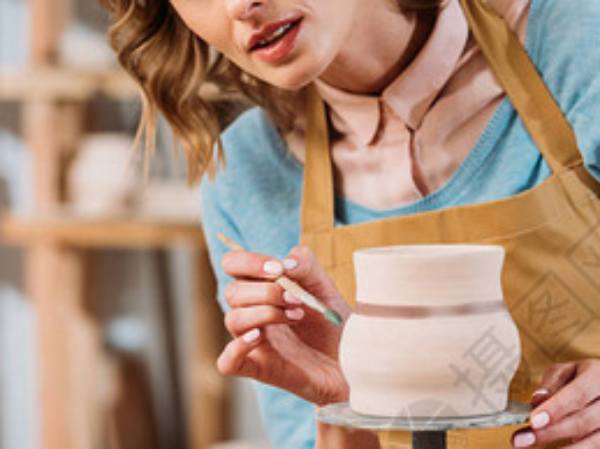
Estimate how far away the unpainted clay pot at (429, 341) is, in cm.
141.3
